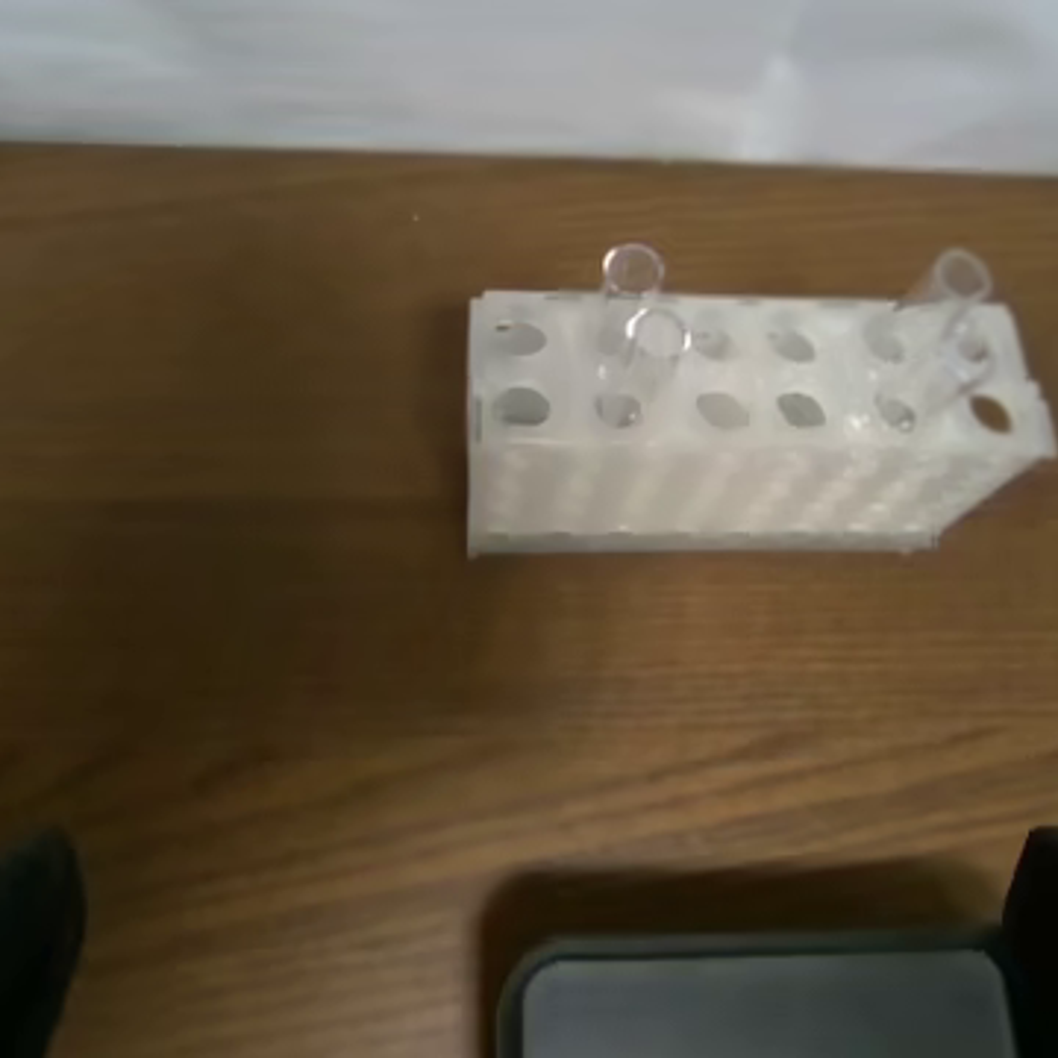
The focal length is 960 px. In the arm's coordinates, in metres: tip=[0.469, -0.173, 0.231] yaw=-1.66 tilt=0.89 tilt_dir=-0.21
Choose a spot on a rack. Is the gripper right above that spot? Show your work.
Rack: at (750, 445)
Spot straight below the gripper: (470, 921)
Gap right in the picture ≈ 0.072 m
Gap up in the picture ≈ 0.134 m
Picture right, in the arm's axes = (cos(yaw), sin(yaw)) = (cos(-1.66), sin(-1.66)) = (-0.089, -0.996)
Picture up, in the arm's axes = (-sin(yaw), cos(yaw)) = (0.996, -0.089)
Move = gap right × picture right + gap up × picture up = 0.072 × (-0.089, -0.996) + 0.134 × (0.996, -0.089) = (0.127, -0.084) m
Goal = tip + move = (0.469, -0.173) + (0.127, -0.084) = (0.596, -0.257) m
Distance to move = √(0.127² + (-0.084)²) = 0.152 m
Lined up (within 0.02 m)? 0.152 ≥ 0.02, so no
